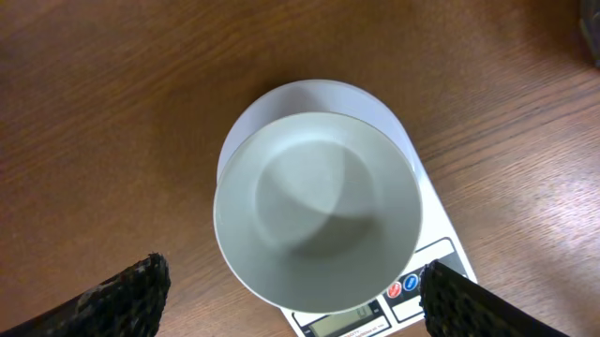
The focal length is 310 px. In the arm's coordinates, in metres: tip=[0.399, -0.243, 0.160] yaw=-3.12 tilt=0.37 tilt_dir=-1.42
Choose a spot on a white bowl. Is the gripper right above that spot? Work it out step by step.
White bowl: pixel (317, 214)
Spot straight below the gripper: (308, 200)
Error right in the image ≈ 0.007 m
Error up in the image ≈ -0.010 m
Image right, in the arm's axes = (cos(yaw), sin(yaw)) = (cos(-3.12), sin(-3.12)) = (-1.000, -0.022)
Image up, in the arm's axes = (-sin(yaw), cos(yaw)) = (0.022, -1.000)
Move = error right * image right + error up * image up = 0.007 * (-1.000, -0.022) + (-0.010) * (0.022, -1.000) = (-0.007, 0.010) m
Goal = tip + move = (0.399, -0.243) + (-0.007, 0.010) = (0.392, -0.233) m
Distance to move = sqrt((-0.007)^2 + 0.010^2) = 0.012 m
Lined up (within 0.02 m)? 0.012 < 0.02, so yes
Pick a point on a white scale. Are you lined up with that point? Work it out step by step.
White scale: pixel (313, 95)
Spot straight below the gripper: (308, 200)
Error right in the image ≈ 0.003 m
Error up in the image ≈ 0.075 m
Image right, in the arm's axes = (cos(yaw), sin(yaw)) = (cos(-3.12), sin(-3.12)) = (-1.000, -0.022)
Image up, in the arm's axes = (-sin(yaw), cos(yaw)) = (0.022, -1.000)
Move = error right * image right + error up * image up = 0.003 * (-1.000, -0.022) + 0.075 * (0.022, -1.000) = (-0.001, -0.075) m
Goal = tip + move = (0.399, -0.243) + (-0.001, -0.075) = (0.398, -0.318) m
Distance to move = sqrt((-0.001)^2 + (-0.075)^2) = 0.075 m
Lined up (within 0.02 m)? 0.075 >= 0.02, so no
